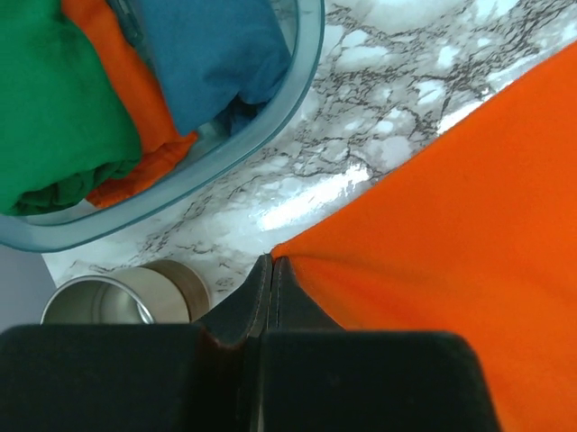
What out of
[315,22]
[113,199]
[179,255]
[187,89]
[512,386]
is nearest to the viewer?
[315,22]

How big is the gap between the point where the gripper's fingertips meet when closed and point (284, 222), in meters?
0.108

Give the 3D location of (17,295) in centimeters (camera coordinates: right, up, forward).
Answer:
(-23.4, -6.5, 29.9)

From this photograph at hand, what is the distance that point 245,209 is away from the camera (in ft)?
0.853

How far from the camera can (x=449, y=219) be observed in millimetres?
205

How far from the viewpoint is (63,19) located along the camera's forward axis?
0.644ft

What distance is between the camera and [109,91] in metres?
0.200

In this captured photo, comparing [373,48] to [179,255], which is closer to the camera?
[373,48]

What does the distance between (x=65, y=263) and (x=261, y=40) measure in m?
0.240

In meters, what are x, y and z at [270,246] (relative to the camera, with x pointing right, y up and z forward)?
(-0.015, -0.019, 0.259)

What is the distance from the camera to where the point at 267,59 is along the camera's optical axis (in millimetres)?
203

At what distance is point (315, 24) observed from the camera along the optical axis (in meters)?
0.171

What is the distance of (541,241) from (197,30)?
231 millimetres

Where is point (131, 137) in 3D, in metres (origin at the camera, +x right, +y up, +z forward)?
(-0.094, 0.049, 0.206)

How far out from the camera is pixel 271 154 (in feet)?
0.832

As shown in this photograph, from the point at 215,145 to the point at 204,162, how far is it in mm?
80

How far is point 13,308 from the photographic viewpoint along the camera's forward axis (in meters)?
0.294

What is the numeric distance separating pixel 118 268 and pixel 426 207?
0.237 metres

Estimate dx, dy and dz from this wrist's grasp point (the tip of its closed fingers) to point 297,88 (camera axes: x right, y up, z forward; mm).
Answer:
(9, 84, 24)

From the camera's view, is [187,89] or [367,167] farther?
[367,167]

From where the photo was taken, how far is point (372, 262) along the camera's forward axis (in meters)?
0.201

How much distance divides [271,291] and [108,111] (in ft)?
0.505

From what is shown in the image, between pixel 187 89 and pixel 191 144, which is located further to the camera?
pixel 191 144

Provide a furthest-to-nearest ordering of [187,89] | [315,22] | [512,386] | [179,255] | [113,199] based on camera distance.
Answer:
[179,255] > [113,199] > [512,386] > [187,89] > [315,22]

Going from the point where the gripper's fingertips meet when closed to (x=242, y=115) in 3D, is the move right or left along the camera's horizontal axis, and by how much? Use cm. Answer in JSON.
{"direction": "left", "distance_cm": 2.5}

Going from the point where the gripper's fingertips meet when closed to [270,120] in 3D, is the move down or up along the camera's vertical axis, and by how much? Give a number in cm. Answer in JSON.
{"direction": "up", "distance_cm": 6.9}

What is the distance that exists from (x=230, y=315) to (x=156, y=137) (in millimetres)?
185
